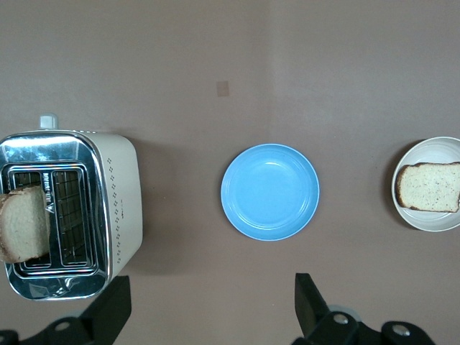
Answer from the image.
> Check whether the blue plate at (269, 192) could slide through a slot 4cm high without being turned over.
Yes.
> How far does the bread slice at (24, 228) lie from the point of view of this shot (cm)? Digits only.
37.6
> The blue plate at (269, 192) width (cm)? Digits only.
19.8
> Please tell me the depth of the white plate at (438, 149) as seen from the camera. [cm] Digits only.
57.3
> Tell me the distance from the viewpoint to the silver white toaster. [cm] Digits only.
39.0
